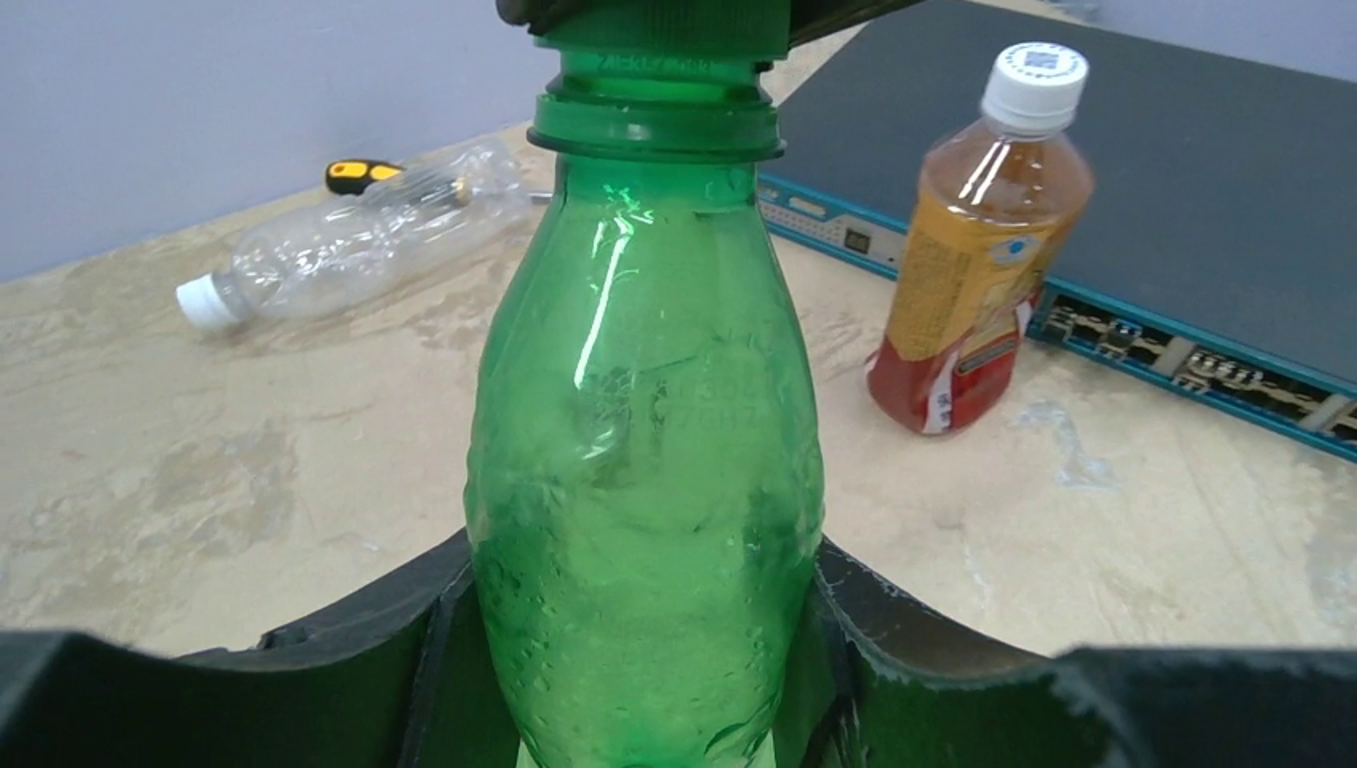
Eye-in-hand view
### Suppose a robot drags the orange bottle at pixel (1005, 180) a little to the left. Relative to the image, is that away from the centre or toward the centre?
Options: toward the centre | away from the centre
toward the centre

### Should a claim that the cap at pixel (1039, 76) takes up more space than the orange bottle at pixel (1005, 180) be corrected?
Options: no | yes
yes

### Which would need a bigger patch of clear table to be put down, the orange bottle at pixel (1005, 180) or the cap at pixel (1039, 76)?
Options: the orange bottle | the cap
the orange bottle

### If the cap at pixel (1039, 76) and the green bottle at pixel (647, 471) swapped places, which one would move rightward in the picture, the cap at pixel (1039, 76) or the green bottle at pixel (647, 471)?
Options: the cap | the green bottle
the green bottle

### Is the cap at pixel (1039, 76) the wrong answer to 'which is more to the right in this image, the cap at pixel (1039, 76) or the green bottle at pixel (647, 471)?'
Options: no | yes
no

